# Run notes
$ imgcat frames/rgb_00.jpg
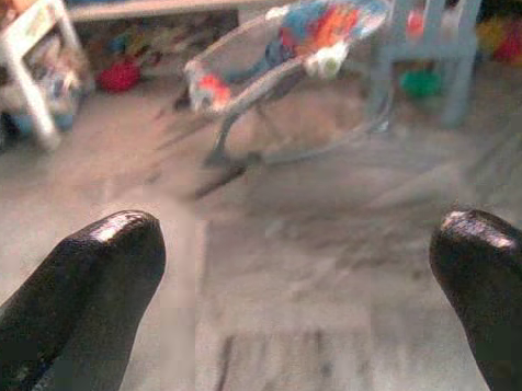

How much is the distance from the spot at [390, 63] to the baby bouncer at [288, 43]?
approximately 0.33 m
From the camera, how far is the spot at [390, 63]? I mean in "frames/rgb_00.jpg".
approximately 1.29 m
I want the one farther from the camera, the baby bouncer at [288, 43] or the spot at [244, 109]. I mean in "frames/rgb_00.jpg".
the baby bouncer at [288, 43]
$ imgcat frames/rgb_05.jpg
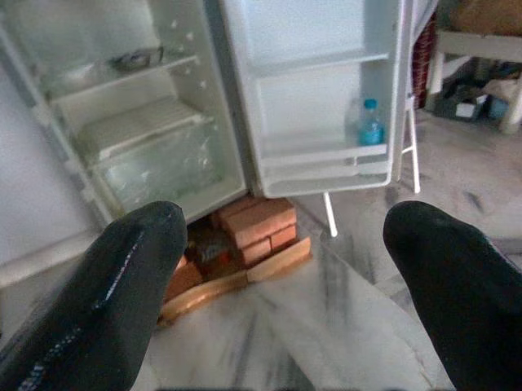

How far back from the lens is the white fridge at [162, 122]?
approximately 0.92 m
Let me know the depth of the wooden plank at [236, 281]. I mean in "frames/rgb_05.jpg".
approximately 0.98 m
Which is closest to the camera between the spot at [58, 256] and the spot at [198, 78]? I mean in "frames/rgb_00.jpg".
the spot at [58, 256]
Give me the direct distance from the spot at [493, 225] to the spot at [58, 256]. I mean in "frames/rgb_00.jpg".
approximately 0.08 m
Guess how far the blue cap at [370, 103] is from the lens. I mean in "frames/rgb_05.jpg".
approximately 0.79 m
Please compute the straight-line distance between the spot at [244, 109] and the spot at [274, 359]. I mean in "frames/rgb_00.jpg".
approximately 0.66 m
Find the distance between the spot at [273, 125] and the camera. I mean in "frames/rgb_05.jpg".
approximately 0.87 m
